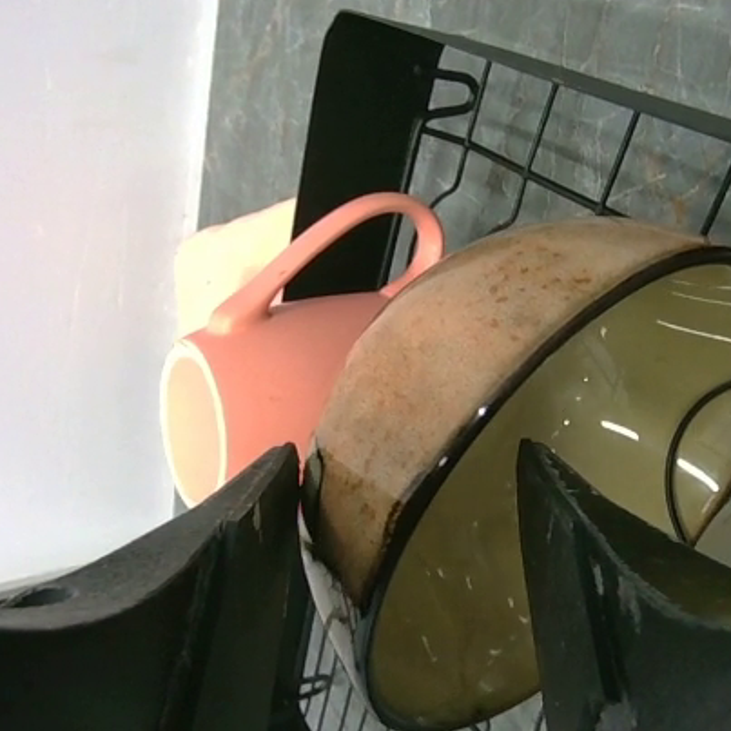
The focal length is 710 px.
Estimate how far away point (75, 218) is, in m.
0.537
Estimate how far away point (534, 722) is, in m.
0.283
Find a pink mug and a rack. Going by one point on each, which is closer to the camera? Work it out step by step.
Pink mug: at (247, 381), depth ≈ 20.9 cm
Rack: at (505, 136), depth ≈ 27.4 cm
Compare the depths: 20.9 < 27.4
Answer: pink mug
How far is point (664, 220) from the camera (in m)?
0.226
